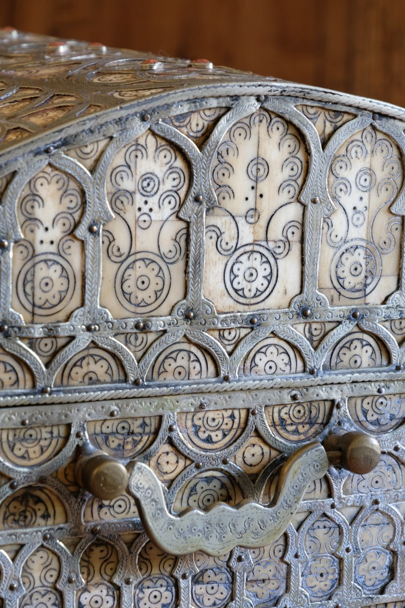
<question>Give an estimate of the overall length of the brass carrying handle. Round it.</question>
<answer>roughly 10 cm</answer>
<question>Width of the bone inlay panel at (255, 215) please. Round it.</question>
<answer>roughly 4 cm</answer>
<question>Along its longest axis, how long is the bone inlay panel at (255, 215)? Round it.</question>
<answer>roughly 8 cm</answer>
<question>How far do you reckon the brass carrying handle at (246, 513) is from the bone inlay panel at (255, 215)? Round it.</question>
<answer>roughly 13 cm</answer>
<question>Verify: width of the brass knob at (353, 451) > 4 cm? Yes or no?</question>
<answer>no</answer>
